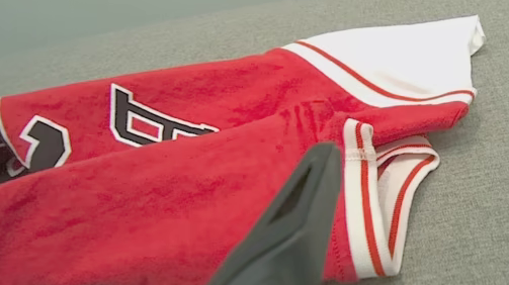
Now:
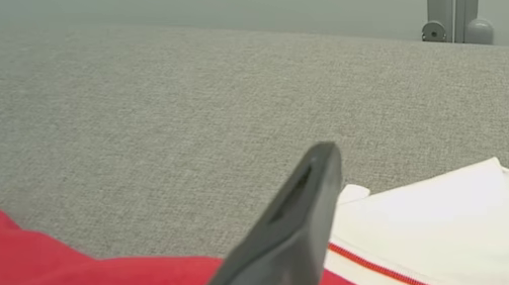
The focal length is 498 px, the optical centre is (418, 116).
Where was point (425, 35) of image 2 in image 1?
hidden
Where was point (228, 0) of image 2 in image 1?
[104, 30]
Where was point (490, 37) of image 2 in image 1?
hidden
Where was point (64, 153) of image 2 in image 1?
out of view
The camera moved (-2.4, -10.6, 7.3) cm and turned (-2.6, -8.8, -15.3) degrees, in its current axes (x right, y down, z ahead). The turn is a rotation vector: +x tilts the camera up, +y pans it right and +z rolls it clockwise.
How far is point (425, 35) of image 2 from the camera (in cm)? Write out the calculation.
Match in image 1: hidden, so can't triangulate
Depth by eye ≈ 75.4 cm
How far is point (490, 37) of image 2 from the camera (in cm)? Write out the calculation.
Match in image 1: hidden, so can't triangulate
Depth by eye ≈ 74.1 cm
